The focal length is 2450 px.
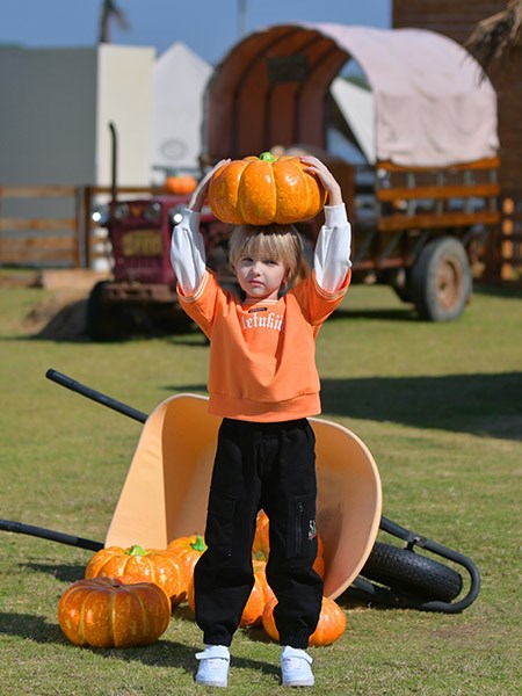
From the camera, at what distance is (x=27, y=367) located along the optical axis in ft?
76.7

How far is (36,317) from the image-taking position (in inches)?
1174

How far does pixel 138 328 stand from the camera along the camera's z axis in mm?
28308

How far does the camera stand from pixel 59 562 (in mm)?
10530

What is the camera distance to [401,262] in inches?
1186

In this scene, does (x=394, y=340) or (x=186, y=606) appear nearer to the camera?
(x=186, y=606)

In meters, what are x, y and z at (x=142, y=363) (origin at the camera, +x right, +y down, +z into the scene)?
(-1.15, 0.15, 23.74)

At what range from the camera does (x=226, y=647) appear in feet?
24.7

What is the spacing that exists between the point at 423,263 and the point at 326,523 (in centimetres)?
2034

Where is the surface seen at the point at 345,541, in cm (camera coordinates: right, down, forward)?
(31, 71, 899)

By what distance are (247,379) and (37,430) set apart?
30.6 ft

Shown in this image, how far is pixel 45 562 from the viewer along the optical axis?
1047cm

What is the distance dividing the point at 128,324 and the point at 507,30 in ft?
22.6

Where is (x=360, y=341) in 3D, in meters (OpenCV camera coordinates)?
(1.09, -0.07, 26.83)

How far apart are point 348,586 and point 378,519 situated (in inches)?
12.7

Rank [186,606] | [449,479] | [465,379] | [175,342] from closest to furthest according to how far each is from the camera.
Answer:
[186,606] → [449,479] → [465,379] → [175,342]

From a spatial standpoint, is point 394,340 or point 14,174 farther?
point 14,174

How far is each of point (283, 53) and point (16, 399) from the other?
14.3 m

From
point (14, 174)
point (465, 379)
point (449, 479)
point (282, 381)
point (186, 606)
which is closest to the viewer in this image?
point (282, 381)

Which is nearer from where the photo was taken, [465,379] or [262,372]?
[262,372]

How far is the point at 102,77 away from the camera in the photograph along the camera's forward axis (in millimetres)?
46536

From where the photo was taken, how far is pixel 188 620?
8.94 metres

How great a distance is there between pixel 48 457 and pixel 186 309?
7159mm
